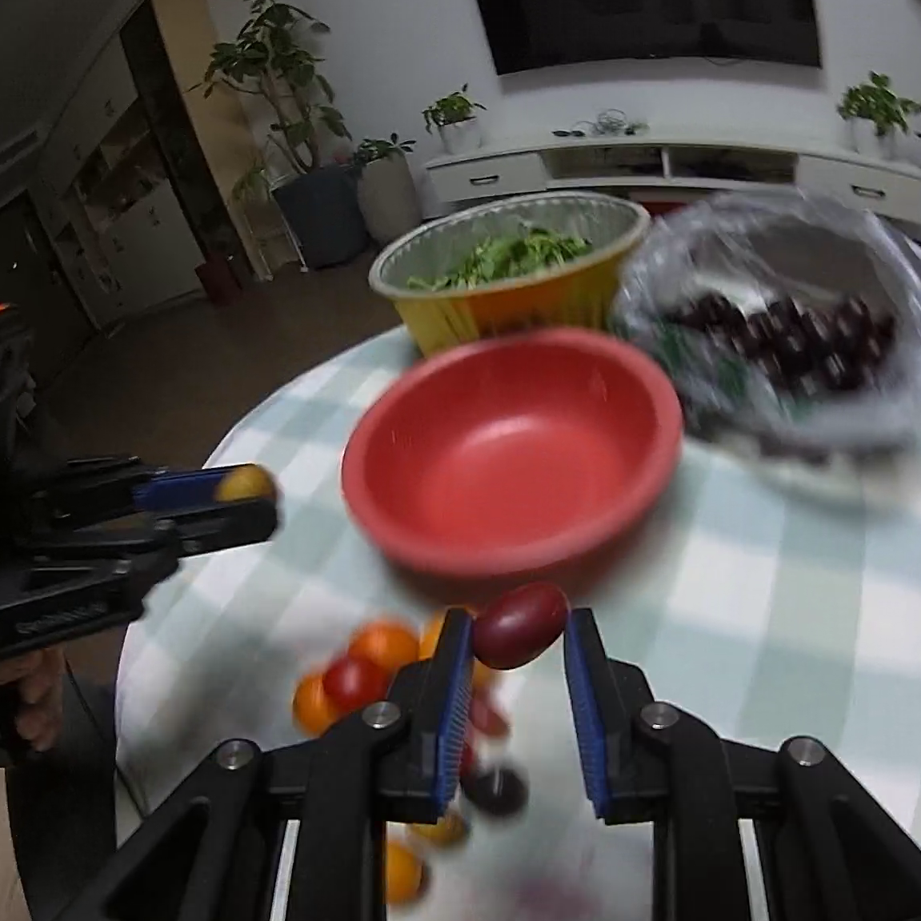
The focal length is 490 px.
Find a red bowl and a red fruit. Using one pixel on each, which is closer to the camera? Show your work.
Red bowl: at (508, 454), depth ≈ 33.6 cm
Red fruit: at (357, 682), depth ≈ 19.1 cm
Compare the depths: 19.1 < 33.6
Closer to the camera: red fruit
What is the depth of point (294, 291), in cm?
220.2
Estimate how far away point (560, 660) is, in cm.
23.3
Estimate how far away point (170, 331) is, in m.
2.522
